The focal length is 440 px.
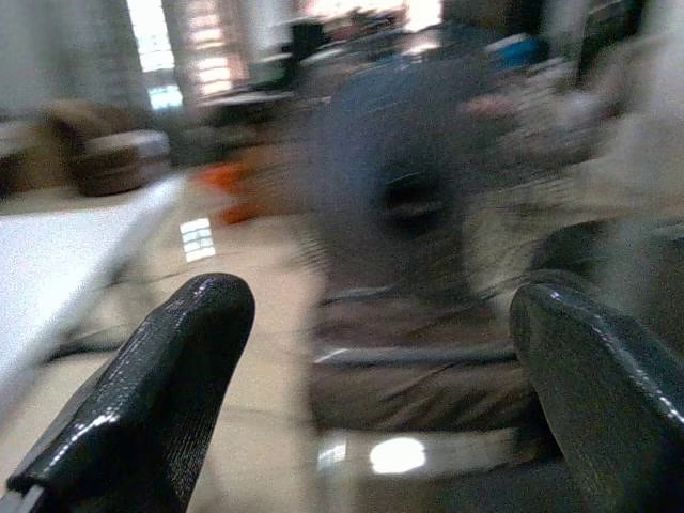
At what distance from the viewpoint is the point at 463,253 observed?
0.781 metres

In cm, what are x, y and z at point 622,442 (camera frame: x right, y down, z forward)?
(4.2, 2.8, 6.6)

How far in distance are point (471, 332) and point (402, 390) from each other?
171 millimetres

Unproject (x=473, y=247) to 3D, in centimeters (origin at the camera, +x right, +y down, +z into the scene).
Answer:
(23.1, -1.6, 78.5)

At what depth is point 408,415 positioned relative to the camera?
0.687 metres

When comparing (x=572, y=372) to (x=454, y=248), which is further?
(x=454, y=248)

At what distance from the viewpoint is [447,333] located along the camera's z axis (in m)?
0.763

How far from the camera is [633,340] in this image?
2.72 inches

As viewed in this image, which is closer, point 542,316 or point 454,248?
point 542,316

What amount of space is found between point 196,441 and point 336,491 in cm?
96.9

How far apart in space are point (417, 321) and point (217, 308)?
2.435 feet

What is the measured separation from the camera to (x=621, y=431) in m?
0.066

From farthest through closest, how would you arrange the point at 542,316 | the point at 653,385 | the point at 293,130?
the point at 293,130
the point at 542,316
the point at 653,385

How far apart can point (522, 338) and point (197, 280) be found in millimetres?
73

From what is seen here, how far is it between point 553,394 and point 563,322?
0.051 feet

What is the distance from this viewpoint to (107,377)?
0.062m

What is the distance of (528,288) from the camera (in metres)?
0.098

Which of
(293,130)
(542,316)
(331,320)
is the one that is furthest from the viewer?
(331,320)

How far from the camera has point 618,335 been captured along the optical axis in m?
0.070

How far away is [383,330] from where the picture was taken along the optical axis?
0.782 meters

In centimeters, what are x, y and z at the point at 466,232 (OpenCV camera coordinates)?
(20.8, -4.1, 75.2)

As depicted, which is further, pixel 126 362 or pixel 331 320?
pixel 331 320

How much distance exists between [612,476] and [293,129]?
2.124 ft
